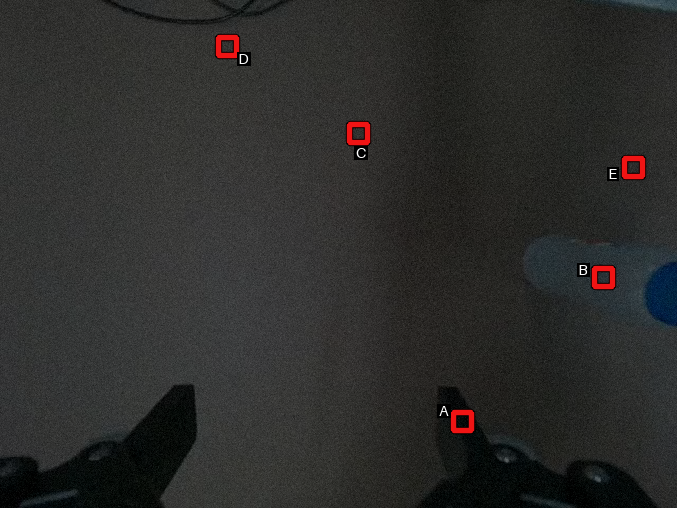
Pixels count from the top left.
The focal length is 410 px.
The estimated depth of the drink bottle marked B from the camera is 0.443 m.
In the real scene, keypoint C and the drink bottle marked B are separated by 0.362 m, point to point.
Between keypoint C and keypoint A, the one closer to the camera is keypoint A.
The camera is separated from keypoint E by 0.611 m.
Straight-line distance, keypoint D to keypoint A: 0.607 m.
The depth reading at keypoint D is 0.574 m.
